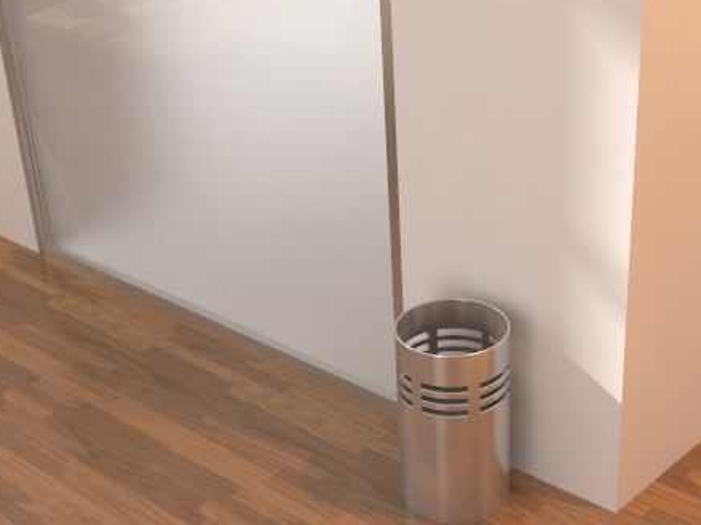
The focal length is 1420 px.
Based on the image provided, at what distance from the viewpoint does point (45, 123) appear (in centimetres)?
424

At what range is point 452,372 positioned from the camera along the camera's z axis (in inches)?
119

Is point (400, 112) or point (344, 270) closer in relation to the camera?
point (400, 112)

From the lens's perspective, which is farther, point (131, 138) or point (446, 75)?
point (131, 138)

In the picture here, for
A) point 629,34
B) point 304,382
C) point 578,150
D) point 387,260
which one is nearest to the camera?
point 629,34

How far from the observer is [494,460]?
3177 millimetres

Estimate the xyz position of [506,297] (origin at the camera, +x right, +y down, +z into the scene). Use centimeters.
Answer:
(34, 8, 320)

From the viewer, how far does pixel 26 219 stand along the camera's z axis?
4515 mm

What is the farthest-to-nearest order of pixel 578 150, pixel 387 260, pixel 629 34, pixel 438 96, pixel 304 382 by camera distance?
pixel 304 382 > pixel 387 260 > pixel 438 96 > pixel 578 150 > pixel 629 34

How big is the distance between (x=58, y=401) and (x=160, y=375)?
0.29 m

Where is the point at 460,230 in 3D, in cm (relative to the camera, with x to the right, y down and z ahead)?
(24, -7, 322)

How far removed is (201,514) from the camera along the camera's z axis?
10.8ft

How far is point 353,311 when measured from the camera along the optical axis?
3611 millimetres

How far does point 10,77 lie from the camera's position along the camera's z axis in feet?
14.0

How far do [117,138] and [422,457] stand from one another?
56.0 inches

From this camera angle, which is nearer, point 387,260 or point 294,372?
point 387,260

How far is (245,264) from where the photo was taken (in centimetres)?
384

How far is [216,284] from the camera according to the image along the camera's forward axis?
13.0 feet

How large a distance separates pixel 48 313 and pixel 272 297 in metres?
0.79

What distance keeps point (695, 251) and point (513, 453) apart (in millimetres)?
638

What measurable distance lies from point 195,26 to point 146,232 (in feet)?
2.46

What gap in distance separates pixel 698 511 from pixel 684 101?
0.94m

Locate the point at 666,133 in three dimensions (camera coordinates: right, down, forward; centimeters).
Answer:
(61, -25, 289)
